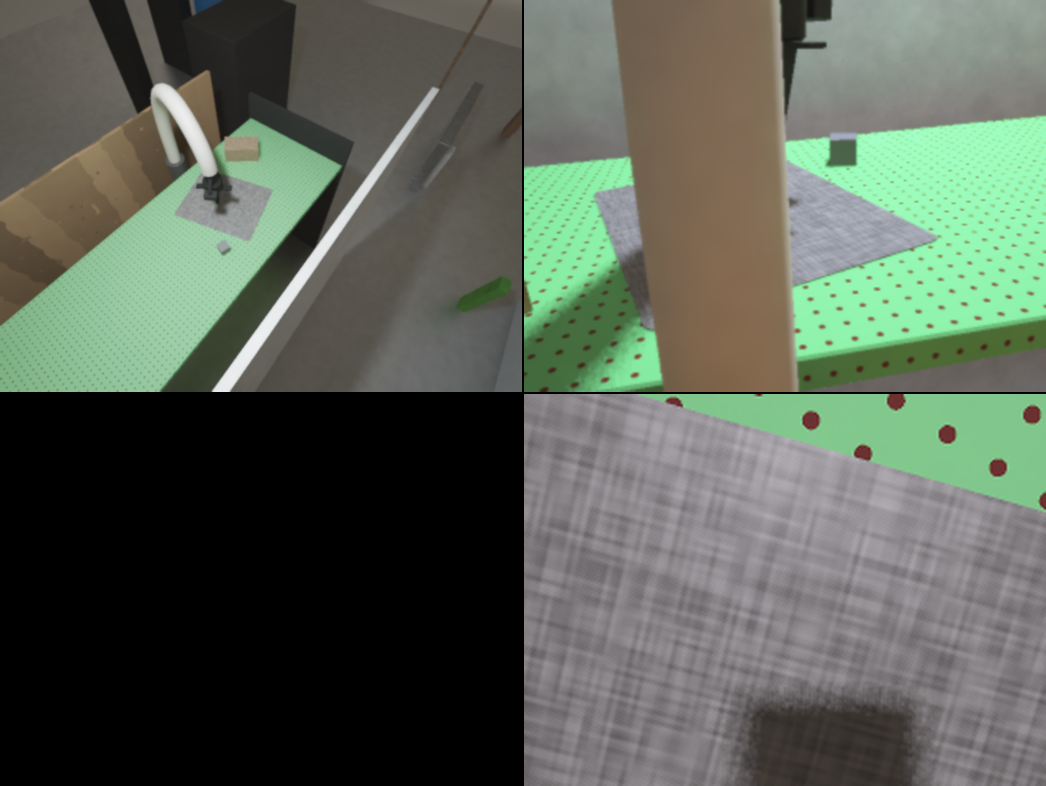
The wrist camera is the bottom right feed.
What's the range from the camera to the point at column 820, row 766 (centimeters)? 20 centimeters
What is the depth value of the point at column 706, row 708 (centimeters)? 20 centimeters
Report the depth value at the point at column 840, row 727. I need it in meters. 0.20 meters
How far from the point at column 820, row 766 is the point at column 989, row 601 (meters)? 0.07 meters
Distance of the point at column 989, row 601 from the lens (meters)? 0.19 meters
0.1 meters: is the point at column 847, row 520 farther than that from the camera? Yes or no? Yes
